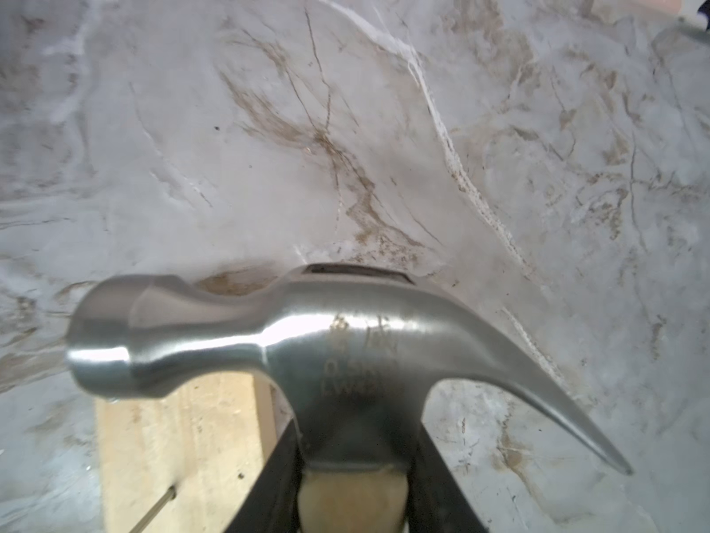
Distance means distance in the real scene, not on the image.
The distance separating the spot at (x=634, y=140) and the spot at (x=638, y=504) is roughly 269mm.
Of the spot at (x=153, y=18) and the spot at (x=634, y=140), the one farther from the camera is the spot at (x=634, y=140).
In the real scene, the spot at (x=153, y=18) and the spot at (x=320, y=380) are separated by 278mm, point to point.
